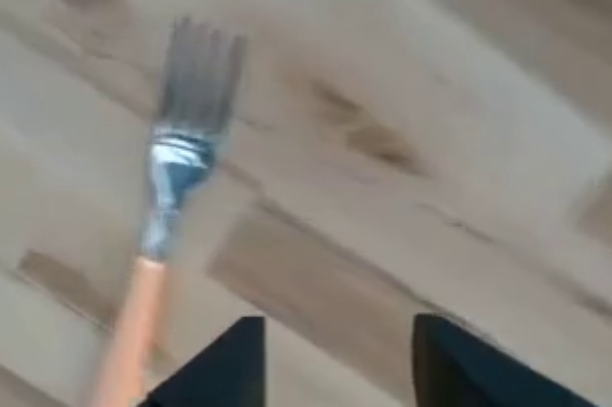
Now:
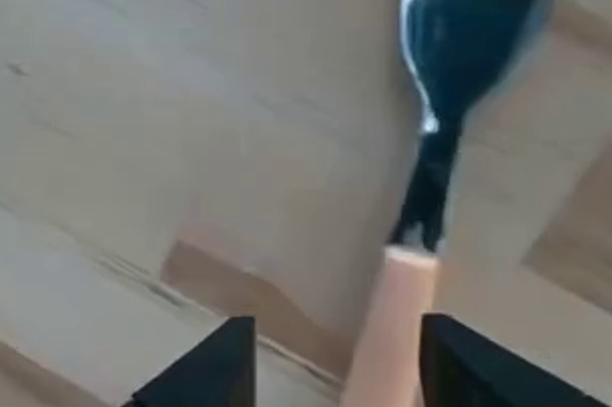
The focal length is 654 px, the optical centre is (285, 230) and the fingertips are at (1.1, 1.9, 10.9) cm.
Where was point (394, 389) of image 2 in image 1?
[136, 334]
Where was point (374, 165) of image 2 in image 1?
[129, 216]
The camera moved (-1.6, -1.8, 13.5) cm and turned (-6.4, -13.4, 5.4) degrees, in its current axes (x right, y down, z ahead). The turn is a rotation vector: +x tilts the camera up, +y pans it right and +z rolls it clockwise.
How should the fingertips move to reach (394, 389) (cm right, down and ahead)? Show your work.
Same point in image 1: (136, 334)
Lens distortion: small
With the camera's turn undone = (136, 334) rotated by (6.4, 13.4, -5.4) degrees = (299, 264)
Disparity in y = 264 − 389 = -125 px
Pixels from centre = 264 − 230 = 34 px
Depth = (focal length × move down − pixels from centre × move ahead) / disparity = (654 × (-1.8) − 34 × 13.5) / (-125) = (-1177.2 − 459) / (-125) = -1636.2 / (-125) = 13.1 cm
Right of the camera = (x − centre x) × depth / focal length = (394 − 285) × 13.1 / 654 = 2.2 cm
Down from the camera = (y − centre y) × depth / focal length = (389 − 230) × 13.1 / 654 = 3.2 cm
From the fingertips = (right, down, depth) − fingertips = (2.2, 3.2, 13.1) − (1.1, 1.9, 10.9) = (1.1, 1.3, 2.2) cm
Between the fingers? no
